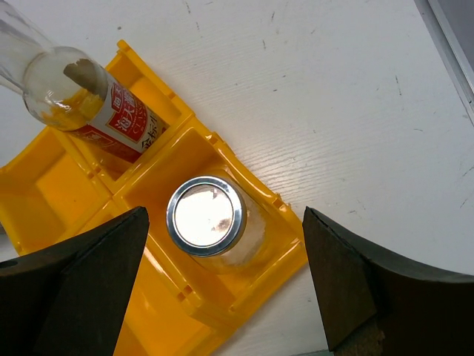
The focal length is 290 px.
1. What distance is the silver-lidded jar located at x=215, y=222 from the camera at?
0.239 m
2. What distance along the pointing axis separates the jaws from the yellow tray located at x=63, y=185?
0.168 m
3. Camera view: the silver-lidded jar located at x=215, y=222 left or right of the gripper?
left
